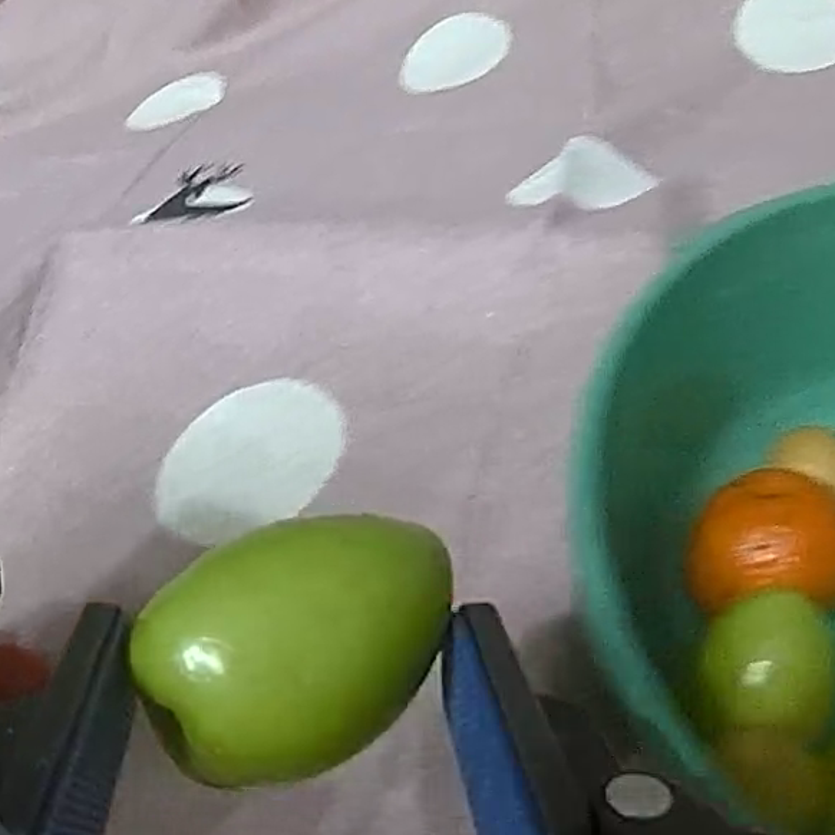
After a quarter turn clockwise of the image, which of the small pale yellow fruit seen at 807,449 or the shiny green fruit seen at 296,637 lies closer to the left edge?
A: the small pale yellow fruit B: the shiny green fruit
B
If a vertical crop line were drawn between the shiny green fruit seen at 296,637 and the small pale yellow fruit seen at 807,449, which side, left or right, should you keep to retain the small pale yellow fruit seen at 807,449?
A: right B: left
A
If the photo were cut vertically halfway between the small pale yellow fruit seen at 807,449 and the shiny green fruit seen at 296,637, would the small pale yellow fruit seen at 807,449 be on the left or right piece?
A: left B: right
B
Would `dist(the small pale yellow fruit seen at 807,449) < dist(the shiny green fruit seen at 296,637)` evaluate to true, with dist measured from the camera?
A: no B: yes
A
